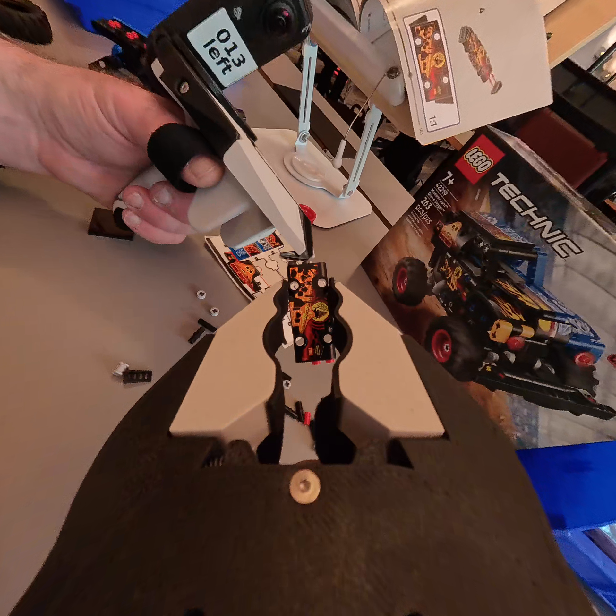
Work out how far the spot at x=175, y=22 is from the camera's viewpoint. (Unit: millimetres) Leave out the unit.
166

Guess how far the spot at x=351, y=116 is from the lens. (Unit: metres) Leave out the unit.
2.230

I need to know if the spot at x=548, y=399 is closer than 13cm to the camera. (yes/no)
no

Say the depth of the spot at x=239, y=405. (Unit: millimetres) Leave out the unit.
69

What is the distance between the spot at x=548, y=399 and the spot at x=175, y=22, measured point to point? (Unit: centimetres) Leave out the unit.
39.2

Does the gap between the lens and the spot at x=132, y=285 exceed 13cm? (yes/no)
yes

